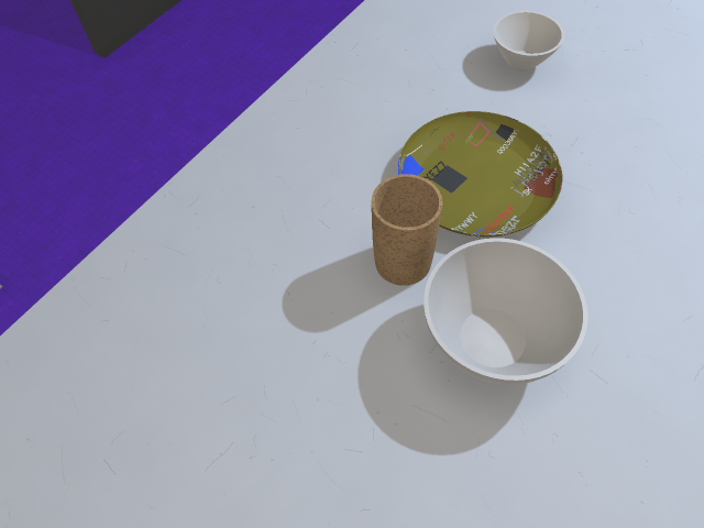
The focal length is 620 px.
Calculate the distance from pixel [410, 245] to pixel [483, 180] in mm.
about 166 millimetres
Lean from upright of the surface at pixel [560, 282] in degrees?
about 14 degrees
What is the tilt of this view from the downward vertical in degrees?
about 33 degrees
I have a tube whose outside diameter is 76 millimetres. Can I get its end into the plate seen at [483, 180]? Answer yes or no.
yes
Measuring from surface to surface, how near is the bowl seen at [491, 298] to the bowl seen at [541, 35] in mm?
about 271 millimetres
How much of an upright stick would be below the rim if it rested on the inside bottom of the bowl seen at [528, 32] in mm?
about 38 millimetres
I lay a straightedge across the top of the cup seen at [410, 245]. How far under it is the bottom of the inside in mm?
about 89 millimetres
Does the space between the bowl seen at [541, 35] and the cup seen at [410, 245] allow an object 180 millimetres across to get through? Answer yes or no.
yes
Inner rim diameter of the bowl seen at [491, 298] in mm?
about 122 millimetres
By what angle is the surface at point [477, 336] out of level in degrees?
about 0 degrees
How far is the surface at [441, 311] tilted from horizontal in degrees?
about 58 degrees
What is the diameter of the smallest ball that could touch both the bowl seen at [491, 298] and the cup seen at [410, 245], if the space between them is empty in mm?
about 19 millimetres
